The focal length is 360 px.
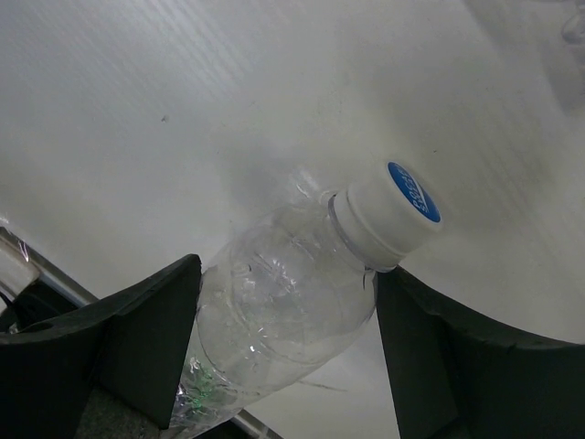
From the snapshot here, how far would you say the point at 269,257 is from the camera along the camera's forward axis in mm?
147

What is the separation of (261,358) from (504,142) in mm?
129

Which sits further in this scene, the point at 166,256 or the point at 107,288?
the point at 107,288

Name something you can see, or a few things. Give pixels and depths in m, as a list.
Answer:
- table (164, 101): 0.145 m
- white-capped plastic bottle (274, 320): 0.147 m

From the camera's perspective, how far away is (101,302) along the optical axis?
9.5 cm

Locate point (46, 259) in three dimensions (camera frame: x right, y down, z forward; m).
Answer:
(-0.156, 0.026, 0.217)

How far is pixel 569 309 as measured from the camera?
0.529 ft

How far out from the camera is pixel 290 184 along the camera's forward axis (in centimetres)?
15.5

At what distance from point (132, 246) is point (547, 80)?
7.87 inches

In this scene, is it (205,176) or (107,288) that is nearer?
(205,176)

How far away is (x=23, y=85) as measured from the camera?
154 millimetres

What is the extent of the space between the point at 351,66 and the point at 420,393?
103 mm

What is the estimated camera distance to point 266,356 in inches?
6.03

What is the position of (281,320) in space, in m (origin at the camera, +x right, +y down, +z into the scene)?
(-0.008, 0.042, 0.146)

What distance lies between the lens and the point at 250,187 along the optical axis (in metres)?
0.160

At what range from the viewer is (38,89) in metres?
0.154

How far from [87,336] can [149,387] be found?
37mm

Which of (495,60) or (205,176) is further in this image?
(205,176)
